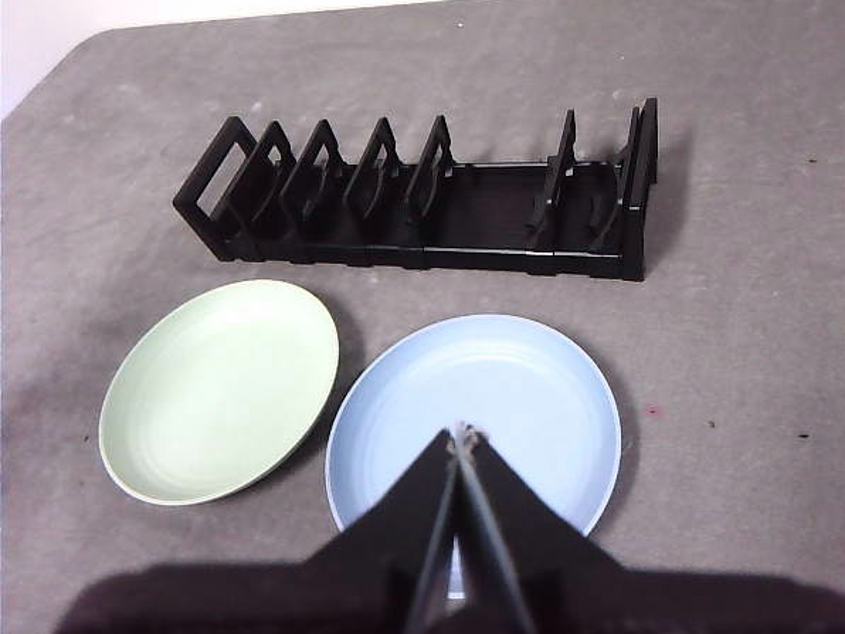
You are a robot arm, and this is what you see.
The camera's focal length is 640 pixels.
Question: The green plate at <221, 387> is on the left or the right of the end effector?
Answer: Left

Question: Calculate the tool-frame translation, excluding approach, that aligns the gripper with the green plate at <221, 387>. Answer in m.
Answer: Left: 0.200 m and down: 0.171 m

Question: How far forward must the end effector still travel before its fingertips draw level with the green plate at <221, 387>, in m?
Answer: 0.359 m

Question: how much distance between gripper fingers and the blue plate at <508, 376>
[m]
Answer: 0.342 m

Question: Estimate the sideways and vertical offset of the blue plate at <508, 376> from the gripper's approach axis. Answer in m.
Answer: Right: 0.033 m and down: 0.138 m

